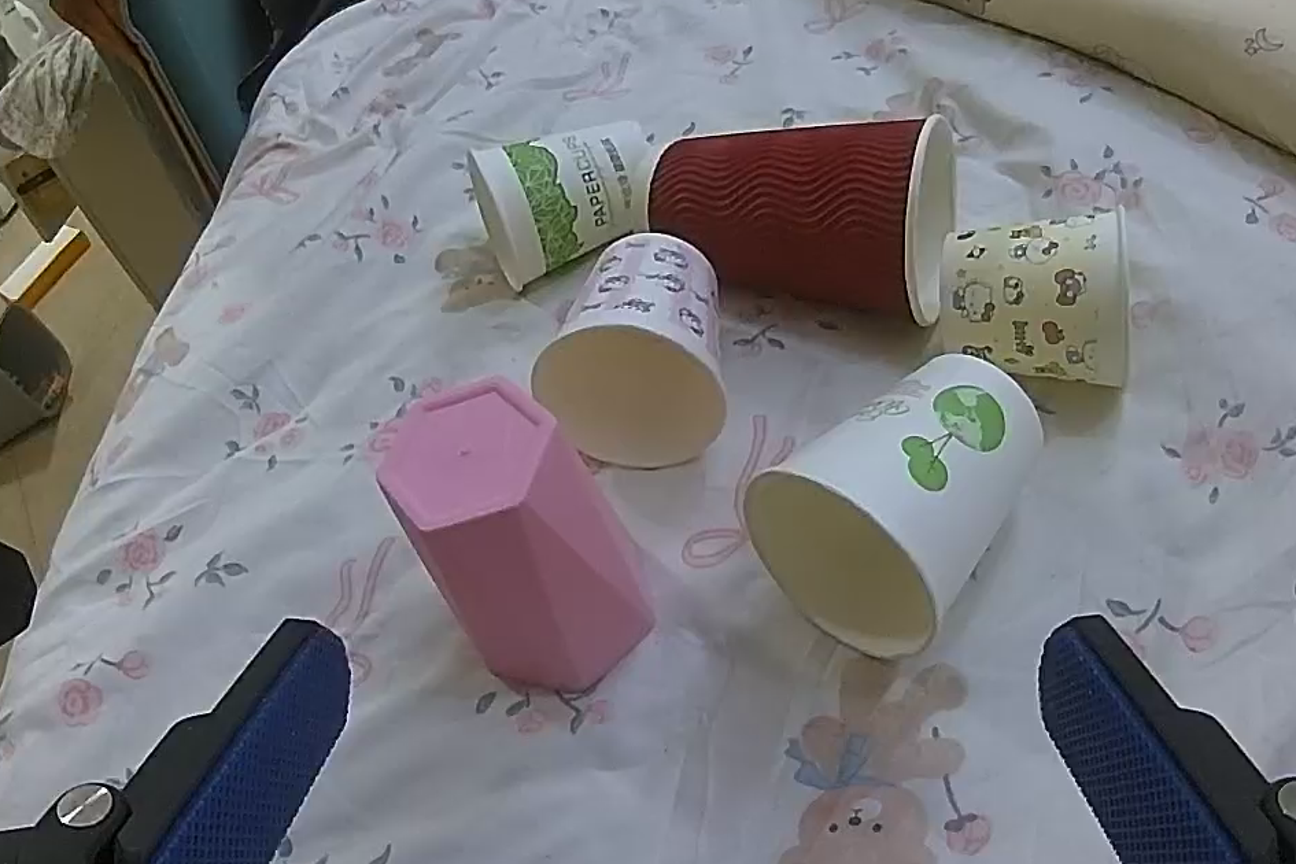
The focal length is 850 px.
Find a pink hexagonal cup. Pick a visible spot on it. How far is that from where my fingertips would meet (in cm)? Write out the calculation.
Where the fingertips would meet: at (699, 618), depth: about 12.9 cm
Pink hexagonal cup: at (516, 538), depth: about 21.3 cm
Ahead = object depth - fingertip depth = 21.3 - 12.9 = 8.4 cm
Right of the fingertips: about -4.7 cm
Down from the fingertips: about 0.3 cm
Total distance = sqrt(ahead^2 + right^2 + down^2) = sqrt(8.4^2 + (-4.7)^2 + 0.3^2) = 9.6 cm
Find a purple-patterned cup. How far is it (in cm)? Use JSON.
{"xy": [639, 353], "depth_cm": 28.7}
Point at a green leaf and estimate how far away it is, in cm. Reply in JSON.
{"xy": [926, 461], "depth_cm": 22.7}
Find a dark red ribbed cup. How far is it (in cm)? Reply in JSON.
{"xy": [811, 229], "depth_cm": 31.6}
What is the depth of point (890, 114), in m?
0.45
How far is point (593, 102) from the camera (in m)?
0.51
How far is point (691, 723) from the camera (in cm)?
25.0
